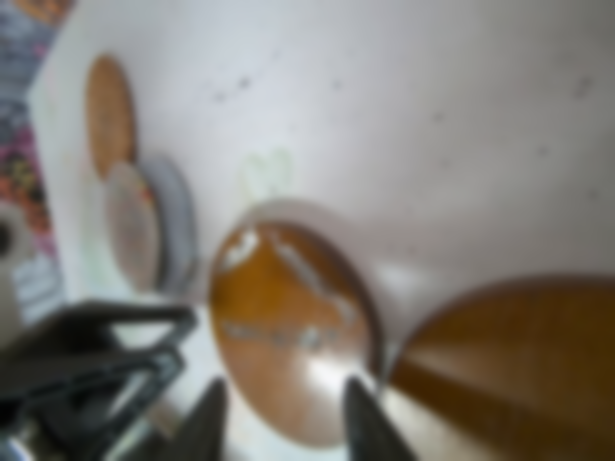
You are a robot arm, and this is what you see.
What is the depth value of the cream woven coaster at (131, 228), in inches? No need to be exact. 8
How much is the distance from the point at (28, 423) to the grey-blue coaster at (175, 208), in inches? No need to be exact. 5
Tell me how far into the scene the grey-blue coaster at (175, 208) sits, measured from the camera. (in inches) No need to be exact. 7
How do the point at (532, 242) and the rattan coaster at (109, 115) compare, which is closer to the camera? point at (532, 242)
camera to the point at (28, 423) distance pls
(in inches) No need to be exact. 4
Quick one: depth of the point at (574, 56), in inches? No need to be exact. 3
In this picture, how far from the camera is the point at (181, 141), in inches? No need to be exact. 7
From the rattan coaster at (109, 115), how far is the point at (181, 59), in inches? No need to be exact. 5
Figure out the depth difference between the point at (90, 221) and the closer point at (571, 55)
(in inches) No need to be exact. 10
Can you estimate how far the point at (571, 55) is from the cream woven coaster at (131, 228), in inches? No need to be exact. 10
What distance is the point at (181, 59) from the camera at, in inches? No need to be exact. 6
